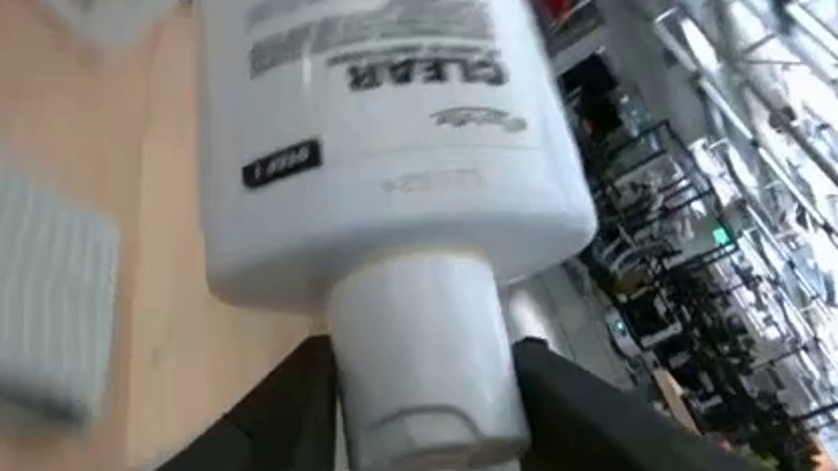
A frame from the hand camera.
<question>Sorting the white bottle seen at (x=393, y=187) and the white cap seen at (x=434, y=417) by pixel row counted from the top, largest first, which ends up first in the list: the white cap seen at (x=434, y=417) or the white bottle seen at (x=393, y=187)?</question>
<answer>The white cap.</answer>
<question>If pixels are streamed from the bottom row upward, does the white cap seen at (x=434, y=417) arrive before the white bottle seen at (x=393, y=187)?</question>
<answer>Yes.</answer>
